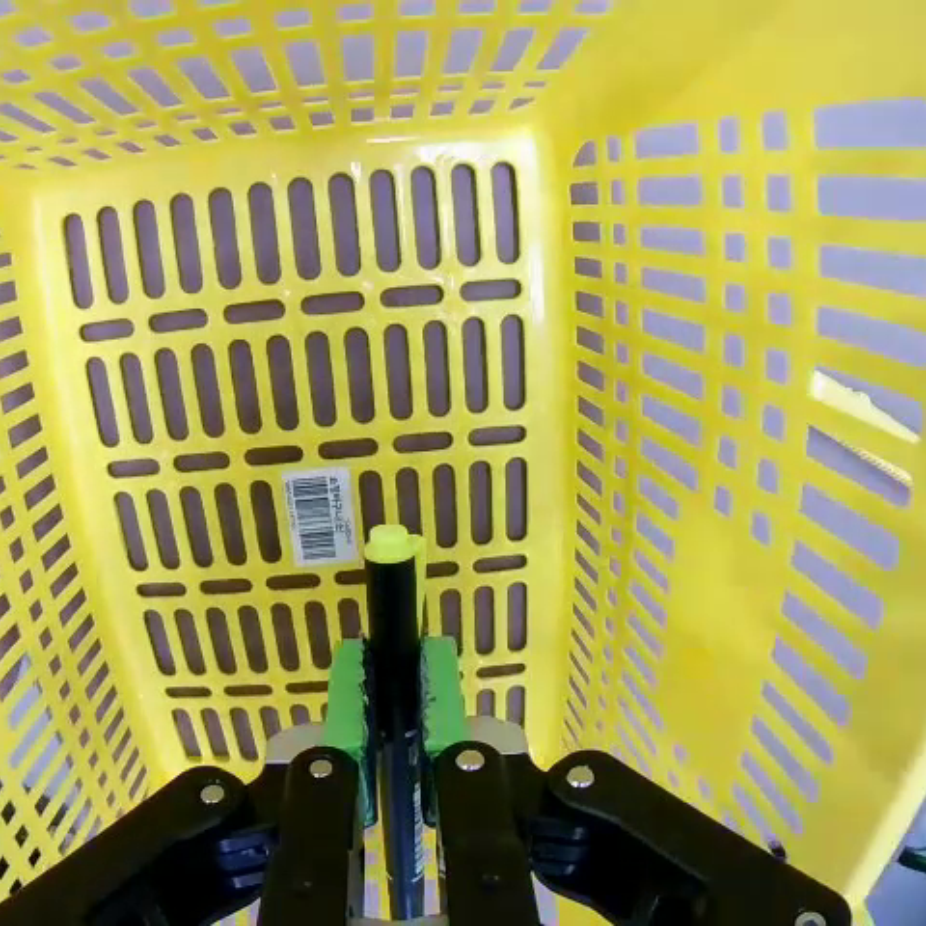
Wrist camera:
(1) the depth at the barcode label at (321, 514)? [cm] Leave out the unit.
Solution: 26.3
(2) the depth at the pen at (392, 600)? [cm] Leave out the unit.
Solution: 14.1
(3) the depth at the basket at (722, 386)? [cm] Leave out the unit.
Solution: 14.7
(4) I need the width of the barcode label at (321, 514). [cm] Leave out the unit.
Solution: 2.4
